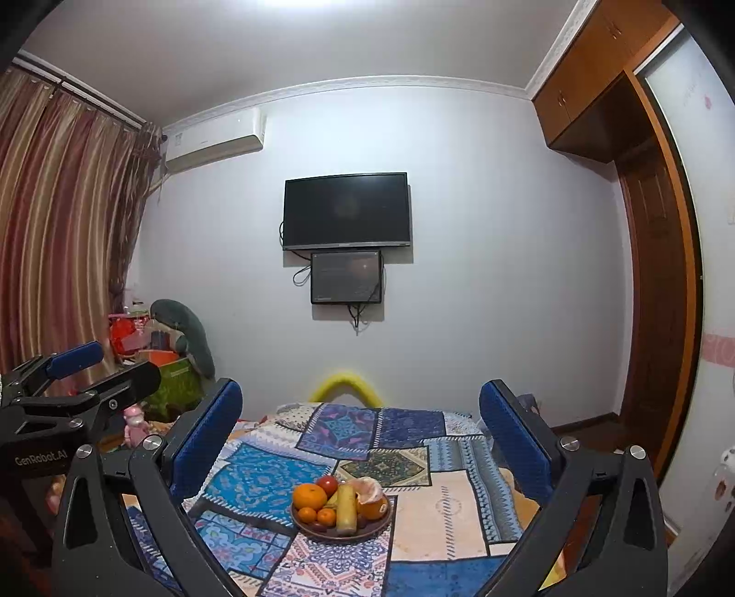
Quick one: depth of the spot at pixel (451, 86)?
About 150 cm from the camera.

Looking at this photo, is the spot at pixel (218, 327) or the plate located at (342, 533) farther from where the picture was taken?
I'd go with the spot at pixel (218, 327).

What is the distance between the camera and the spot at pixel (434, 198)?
It's 155 cm away.

